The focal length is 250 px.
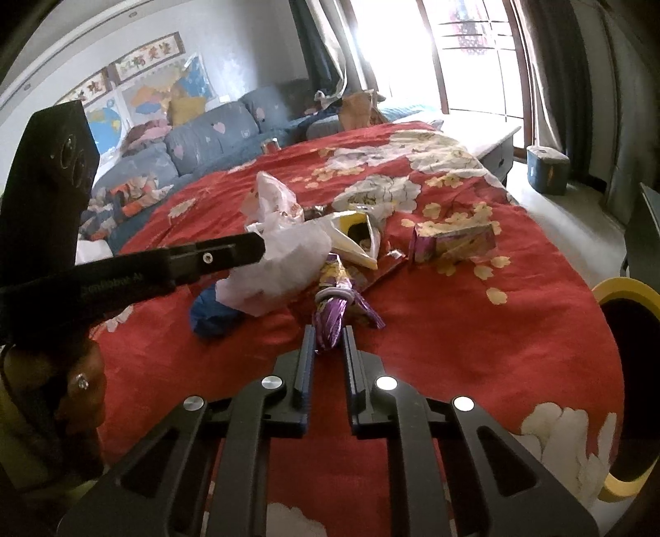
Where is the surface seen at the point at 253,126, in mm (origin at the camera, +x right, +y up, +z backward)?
(-803, 1559, -2337)

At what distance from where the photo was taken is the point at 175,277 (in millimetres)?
90

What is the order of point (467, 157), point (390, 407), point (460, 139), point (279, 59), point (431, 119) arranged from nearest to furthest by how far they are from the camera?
point (390, 407) < point (467, 157) < point (460, 139) < point (431, 119) < point (279, 59)

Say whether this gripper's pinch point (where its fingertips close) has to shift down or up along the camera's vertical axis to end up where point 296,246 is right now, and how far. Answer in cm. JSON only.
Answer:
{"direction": "up", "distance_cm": 5.2}

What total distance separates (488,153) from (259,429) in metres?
1.06

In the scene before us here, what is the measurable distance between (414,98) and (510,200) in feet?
7.73

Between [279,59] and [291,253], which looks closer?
[291,253]

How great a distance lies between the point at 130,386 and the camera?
17.6cm

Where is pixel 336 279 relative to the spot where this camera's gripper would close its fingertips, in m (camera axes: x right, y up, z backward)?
(0.004, 0.031, -0.026)

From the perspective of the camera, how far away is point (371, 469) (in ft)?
0.32

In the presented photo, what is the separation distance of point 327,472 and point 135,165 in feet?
8.65

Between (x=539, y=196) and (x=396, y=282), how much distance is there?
5.283 ft

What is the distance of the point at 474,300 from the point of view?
155 mm

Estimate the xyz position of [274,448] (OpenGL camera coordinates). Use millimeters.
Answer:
(-31, -102, -118)

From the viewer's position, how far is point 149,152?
178.5cm

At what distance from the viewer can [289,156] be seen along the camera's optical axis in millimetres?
562

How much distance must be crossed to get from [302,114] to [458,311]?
9.770ft

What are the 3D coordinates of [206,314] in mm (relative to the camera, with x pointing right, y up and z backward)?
(-103, -36, -194)

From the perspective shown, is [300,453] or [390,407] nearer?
[390,407]

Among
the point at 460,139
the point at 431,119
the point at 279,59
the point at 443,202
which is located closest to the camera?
the point at 443,202

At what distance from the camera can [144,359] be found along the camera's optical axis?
0.660 ft

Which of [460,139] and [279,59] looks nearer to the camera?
[460,139]

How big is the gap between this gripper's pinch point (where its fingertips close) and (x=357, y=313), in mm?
36

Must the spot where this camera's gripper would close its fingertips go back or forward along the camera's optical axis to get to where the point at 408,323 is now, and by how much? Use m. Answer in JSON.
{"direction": "forward", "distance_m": 0.034}

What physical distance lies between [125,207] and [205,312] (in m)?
1.98

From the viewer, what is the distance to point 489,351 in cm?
12.6

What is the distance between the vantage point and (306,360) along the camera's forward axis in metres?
0.09
